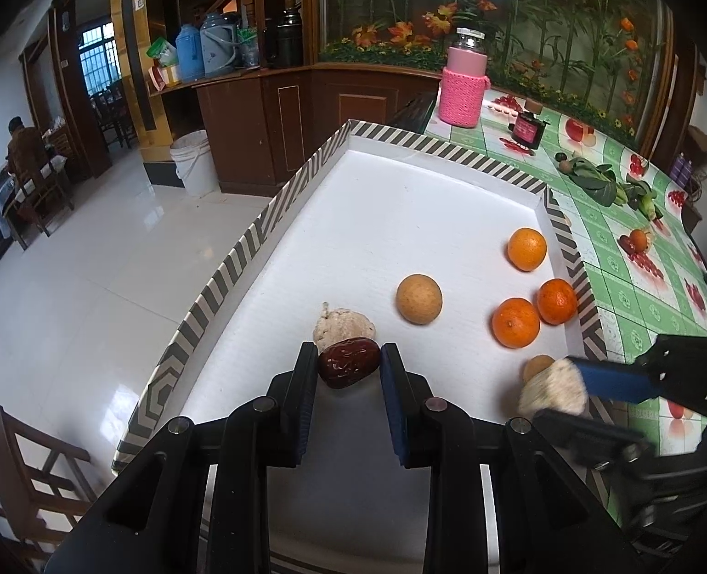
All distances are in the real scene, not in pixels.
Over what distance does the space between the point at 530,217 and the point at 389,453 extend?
10.28 inches

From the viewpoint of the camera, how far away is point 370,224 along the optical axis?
0.683ft

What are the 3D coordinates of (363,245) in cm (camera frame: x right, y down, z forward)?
(0.7, -2.9, 19.5)

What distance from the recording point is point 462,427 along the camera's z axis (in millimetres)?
68

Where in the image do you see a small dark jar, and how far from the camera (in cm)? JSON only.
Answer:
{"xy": [528, 127], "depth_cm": 37.2}

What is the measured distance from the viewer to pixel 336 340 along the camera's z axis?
0.130 m

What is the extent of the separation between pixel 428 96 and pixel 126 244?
1.717 meters

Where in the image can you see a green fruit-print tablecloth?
[636,269]

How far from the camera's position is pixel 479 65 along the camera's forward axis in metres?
0.324

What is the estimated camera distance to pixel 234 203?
1.482 metres

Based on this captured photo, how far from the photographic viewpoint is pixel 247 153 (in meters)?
1.312

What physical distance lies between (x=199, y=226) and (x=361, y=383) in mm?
1543

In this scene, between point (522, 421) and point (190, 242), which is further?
point (190, 242)

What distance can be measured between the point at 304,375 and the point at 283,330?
0.059 metres

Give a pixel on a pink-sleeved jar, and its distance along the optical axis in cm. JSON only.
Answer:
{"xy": [463, 88], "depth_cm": 35.6}

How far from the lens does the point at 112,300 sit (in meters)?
1.037

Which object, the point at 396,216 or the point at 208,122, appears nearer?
the point at 396,216

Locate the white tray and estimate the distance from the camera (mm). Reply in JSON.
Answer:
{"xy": [397, 205], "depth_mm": 227}

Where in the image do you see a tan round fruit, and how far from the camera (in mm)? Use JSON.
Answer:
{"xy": [418, 299], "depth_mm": 146}

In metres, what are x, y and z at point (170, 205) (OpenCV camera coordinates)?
(-1.179, -0.527, 1.501)

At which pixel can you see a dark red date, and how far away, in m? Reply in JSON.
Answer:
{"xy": [348, 362], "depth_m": 0.111}

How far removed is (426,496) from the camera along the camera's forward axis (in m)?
0.103

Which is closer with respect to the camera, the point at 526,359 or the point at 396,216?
the point at 526,359
